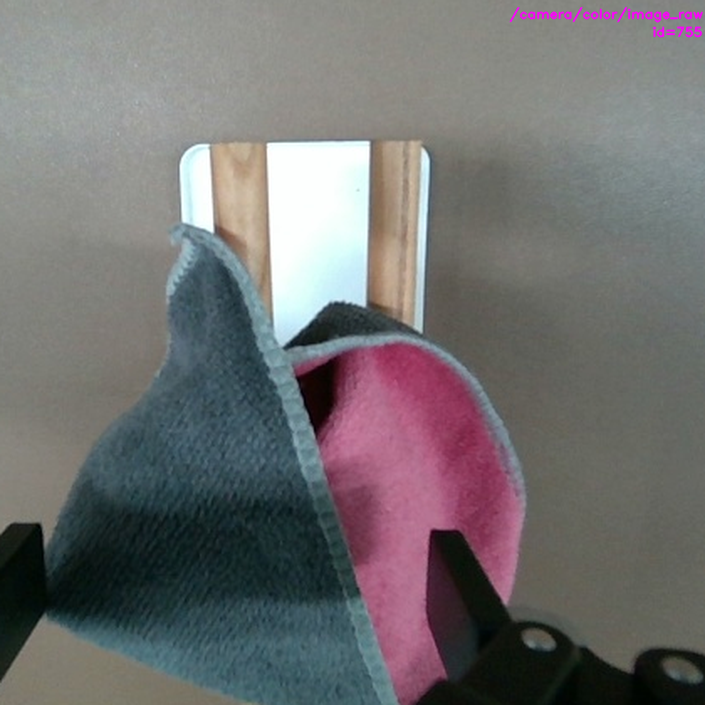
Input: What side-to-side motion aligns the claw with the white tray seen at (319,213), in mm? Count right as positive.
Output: 27
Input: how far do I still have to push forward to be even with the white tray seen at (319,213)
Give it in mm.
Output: 120
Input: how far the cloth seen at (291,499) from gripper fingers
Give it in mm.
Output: 37
